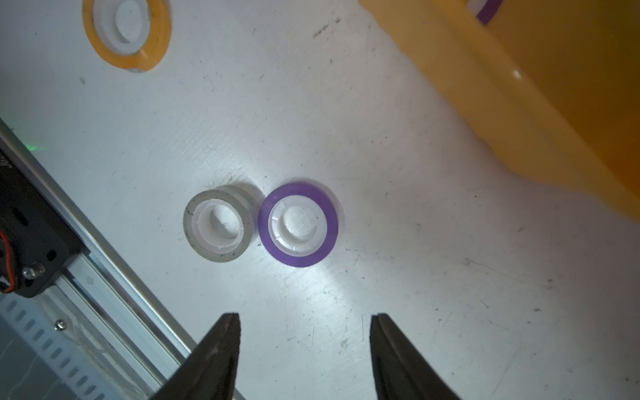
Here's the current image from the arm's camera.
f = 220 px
Query: Identify whether the end effector should move up or down in the wrist image to point at the orange roll @ (127, 33).
[A] down
[B] up
Result: [B] up
Query: What's the spacing between the jaw tips and the purple roll @ (297, 225)?
[A] 16.8 centimetres
[B] 7.1 centimetres
[C] 10.9 centimetres
Result: [B] 7.1 centimetres
Query: I need the approach-axis distance from the fingertips to the orange roll @ (127, 33).
[A] 11.1 centimetres
[B] 20.6 centimetres
Result: [A] 11.1 centimetres
Query: how much do we shift the wrist sideways to center the fingers on the orange roll @ (127, 33)
[A] left by 12.1 centimetres
[B] right by 12.1 centimetres
Result: [A] left by 12.1 centimetres
